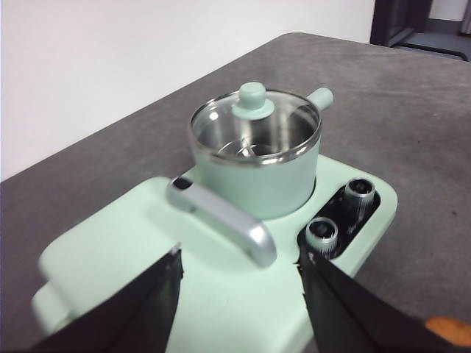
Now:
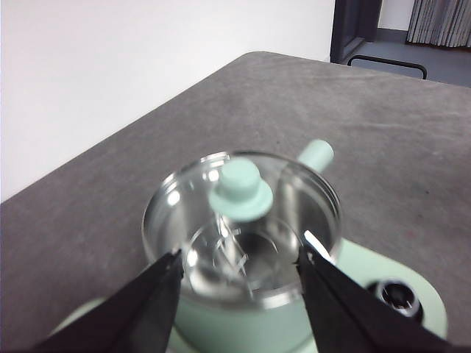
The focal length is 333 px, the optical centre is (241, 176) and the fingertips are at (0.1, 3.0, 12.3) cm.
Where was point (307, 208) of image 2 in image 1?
[302, 126]
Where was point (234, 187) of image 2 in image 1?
[248, 97]
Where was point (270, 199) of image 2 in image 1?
[272, 109]
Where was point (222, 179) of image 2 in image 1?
[241, 93]
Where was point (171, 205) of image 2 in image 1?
[211, 120]
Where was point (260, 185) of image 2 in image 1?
[266, 100]
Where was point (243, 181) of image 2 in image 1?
[254, 94]
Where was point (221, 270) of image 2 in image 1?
[240, 158]
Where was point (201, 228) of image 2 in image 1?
[230, 142]
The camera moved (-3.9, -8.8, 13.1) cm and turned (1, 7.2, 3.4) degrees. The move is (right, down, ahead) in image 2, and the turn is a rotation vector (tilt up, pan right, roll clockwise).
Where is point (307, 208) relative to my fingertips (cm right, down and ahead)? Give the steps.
In image 1: (302, 126)
Lens distortion: small
Corrected for the turn = (302, 126) rotated by (-1, -7.2, -3.4) degrees = (257, 130)
Parallax in y = 130 - 208 = -78 px
Pixels from centre = 130 - 176 = -46 px
Depth = (focal length * move down - pixels from centre * move ahead) / parallax = (333 * (-8.8) - (-46) * 13.1) / (-78) = (-2930.4 - (-602.6)) / (-78) = -2327.8 / (-78) = 29.8 cm
Right of the camera = (x - centre x) * depth / focal length = (307 - 241) * 29.8 / 333 = 5.9 cm
Down from the camera = (y - centre y) * depth / focal length = (208 - 176) * 29.8 / 333 = 2.9 cm
Offset = (right, down, depth) - fingertips = (5.9, 2.9, 29.8) - (0.1, 3.0, 12.3) = (5.8, -0.1, 17.5) cm
Is that point where the fingertips would close? no
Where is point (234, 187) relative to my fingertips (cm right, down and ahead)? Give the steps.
In image 1: (248, 97)
Lens distortion: small
Corrected for the turn = (248, 97) rotated by (-1, -7.2, -3.4) degrees = (202, 104)
Parallax in y = 104 - 187 = -83 px
Pixels from centre = 104 - 176 = -72 px
Depth = (focal length * move down - pixels from centre * move ahead) / parallax = (333 * (-8.8) - (-72) * 13.1) / (-83) = (-2930.4 - (-943.2)) / (-83) = -1987.2 / (-83) = 23.9 cm
Right of the camera = (x - centre x) * depth / focal length = (234 - 241) * 23.9 / 333 = -0.5 cm
Down from the camera = (y - centre y) * depth / focal length = (187 - 176) * 23.9 / 333 = 0.8 cm
Offset = (right, down, depth) - fingertips = (-0.5, 0.8, 23.9) - (0.1, 3.0, 12.3) = (-0.6, -2.2, 11.6) cm
Is that point where the fingertips would close? no
